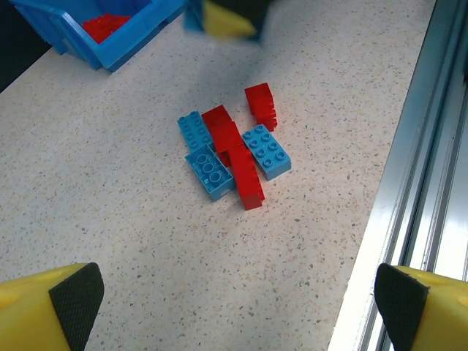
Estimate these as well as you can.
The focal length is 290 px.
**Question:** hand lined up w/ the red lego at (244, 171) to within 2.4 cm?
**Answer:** no

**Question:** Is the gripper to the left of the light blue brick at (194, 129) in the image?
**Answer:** no

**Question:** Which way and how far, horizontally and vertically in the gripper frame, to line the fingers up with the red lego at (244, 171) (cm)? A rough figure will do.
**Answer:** 1 cm to the right, 6 cm down.

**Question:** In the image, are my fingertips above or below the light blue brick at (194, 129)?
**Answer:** Below.

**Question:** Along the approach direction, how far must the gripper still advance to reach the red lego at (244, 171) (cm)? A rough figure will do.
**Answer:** Approximately 20 cm.

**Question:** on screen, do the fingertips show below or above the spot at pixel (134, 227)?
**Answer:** Below.

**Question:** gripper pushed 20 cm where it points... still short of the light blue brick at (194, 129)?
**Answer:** yes

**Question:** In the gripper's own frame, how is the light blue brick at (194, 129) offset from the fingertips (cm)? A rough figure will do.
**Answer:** 6 cm to the left, 4 cm down, 28 cm forward.

